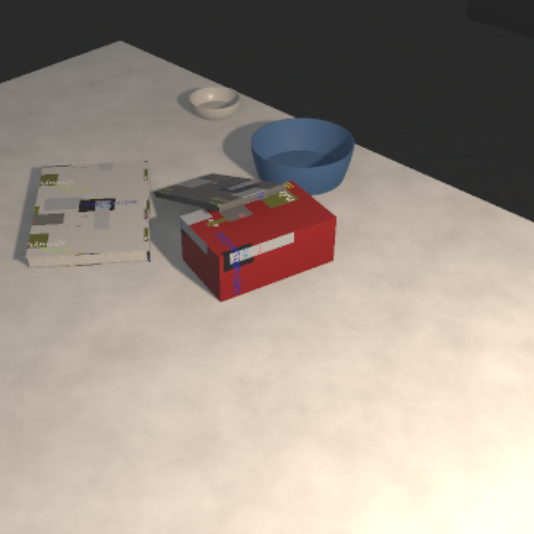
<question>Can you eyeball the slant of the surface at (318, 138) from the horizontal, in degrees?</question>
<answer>Around 77 degrees</answer>
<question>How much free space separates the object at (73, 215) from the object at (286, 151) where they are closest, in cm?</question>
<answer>Around 12 centimeters</answer>
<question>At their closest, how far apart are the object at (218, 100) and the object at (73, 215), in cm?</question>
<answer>Around 14 centimeters</answer>
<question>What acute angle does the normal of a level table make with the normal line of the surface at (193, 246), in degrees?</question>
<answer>Around 90 degrees</answer>
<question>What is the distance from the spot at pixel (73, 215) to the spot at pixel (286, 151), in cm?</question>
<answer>Around 28 centimeters</answer>
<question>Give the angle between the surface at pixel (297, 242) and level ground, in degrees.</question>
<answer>Around 90 degrees</answer>
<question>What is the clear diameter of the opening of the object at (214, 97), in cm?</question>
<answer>Around 7 centimeters</answer>
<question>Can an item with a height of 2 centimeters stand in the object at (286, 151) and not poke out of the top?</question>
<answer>Yes</answer>
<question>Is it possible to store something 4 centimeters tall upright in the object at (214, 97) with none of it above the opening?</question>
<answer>No</answer>
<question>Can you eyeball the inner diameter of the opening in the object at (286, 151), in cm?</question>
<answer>Around 12 centimeters</answer>
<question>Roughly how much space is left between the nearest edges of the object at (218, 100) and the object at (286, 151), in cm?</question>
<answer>Around 10 centimeters</answer>
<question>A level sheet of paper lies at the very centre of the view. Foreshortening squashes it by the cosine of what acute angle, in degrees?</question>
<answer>Around 53 degrees</answer>
